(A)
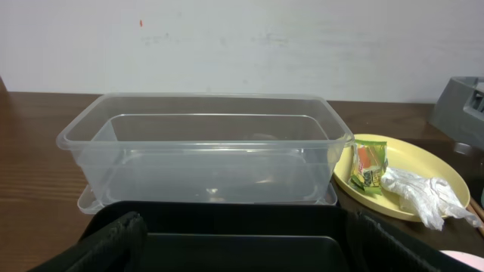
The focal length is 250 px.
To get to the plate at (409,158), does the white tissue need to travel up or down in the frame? up
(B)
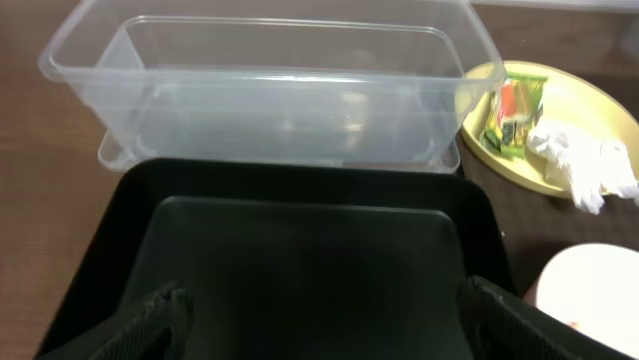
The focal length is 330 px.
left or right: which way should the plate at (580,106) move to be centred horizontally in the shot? left
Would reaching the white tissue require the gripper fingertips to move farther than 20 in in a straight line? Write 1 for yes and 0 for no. 0
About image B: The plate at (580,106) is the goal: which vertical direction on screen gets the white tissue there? up
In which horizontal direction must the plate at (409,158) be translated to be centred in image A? left
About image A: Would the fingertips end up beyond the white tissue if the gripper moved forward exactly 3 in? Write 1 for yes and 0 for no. 0
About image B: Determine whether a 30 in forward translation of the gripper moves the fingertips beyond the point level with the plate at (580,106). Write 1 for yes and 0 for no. 1
